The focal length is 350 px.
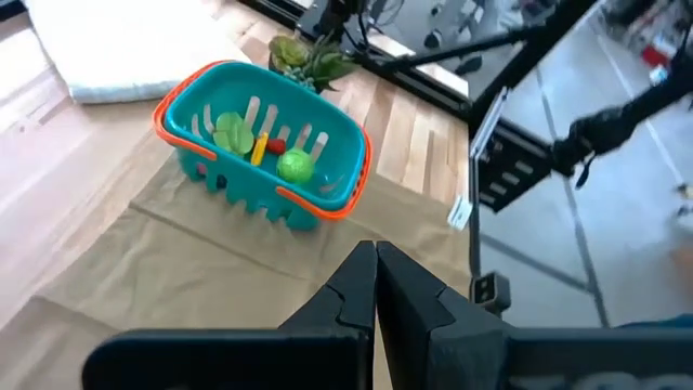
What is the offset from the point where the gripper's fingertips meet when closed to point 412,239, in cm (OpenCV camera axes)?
(8.3, 4.2, 40.7)

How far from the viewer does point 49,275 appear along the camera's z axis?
12.46 inches

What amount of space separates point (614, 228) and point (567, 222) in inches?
20.56

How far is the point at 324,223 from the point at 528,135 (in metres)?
0.60

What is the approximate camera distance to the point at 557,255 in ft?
6.80

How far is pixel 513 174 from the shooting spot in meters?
0.83

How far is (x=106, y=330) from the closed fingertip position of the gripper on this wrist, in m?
0.32

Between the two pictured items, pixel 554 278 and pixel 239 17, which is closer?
pixel 239 17

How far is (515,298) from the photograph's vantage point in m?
1.74

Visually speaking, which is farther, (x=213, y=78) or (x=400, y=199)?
(x=400, y=199)

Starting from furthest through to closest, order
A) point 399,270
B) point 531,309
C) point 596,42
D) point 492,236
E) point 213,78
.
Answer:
point 596,42 > point 492,236 > point 531,309 > point 213,78 > point 399,270

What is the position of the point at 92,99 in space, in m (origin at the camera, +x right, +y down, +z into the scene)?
(-0.312, -0.121, 0.423)

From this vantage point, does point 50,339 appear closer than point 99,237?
Yes

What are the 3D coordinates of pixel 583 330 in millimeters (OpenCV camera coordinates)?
(24, 14, 36)

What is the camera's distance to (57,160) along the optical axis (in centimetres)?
37.7

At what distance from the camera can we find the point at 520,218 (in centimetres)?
213.5

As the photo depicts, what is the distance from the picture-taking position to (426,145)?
26.38 inches

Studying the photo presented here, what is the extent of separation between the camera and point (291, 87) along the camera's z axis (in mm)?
451

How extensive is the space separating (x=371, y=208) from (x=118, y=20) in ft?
1.48

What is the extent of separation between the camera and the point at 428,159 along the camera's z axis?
64.8 cm

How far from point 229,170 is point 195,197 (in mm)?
80

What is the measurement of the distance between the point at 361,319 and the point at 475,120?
0.77 m

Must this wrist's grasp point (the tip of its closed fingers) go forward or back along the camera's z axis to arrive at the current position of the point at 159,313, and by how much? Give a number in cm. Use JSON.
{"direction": "forward", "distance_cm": 22.5}

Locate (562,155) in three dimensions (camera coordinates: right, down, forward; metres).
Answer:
(0.491, -0.098, 0.800)

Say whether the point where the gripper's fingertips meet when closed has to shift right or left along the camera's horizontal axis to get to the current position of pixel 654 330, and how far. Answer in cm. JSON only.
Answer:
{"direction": "right", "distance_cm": 2.1}

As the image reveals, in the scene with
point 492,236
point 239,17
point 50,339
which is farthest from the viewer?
point 492,236

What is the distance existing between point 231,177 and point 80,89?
0.22 meters
